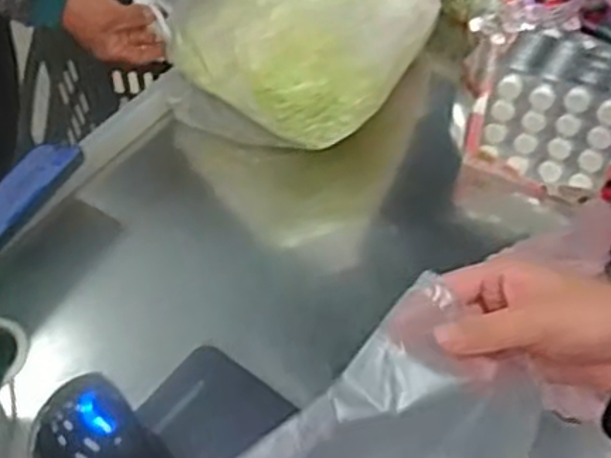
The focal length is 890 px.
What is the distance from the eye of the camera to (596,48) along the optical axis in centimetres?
83.7

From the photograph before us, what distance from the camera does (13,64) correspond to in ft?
4.846

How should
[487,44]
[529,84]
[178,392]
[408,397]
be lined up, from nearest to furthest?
[408,397], [178,392], [529,84], [487,44]

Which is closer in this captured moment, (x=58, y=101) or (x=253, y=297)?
(x=253, y=297)

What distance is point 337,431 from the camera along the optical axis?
17.90 inches

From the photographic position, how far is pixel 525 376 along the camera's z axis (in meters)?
0.520

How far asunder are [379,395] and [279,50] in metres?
0.411

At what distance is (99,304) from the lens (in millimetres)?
801

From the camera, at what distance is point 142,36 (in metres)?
0.960

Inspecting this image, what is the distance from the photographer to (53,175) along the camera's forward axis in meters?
0.800

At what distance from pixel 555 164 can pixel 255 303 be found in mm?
307

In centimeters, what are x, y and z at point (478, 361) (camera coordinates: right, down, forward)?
(9.0, 6.9, 48.6)

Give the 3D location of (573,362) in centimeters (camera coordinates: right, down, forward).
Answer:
(14.2, 7.0, 50.0)

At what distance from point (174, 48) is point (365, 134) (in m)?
0.218

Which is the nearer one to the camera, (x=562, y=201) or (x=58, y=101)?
(x=562, y=201)

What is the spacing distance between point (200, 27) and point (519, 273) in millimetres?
478

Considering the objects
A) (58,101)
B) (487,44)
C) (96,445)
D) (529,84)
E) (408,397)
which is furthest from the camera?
(58,101)

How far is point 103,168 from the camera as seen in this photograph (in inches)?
34.50

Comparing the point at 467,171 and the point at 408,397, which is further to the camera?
the point at 467,171

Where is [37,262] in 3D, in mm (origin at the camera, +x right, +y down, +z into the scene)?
(-259, 33, 840)

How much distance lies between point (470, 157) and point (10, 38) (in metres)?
0.925

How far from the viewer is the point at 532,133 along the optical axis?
2.753 feet

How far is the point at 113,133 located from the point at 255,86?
17.8 centimetres
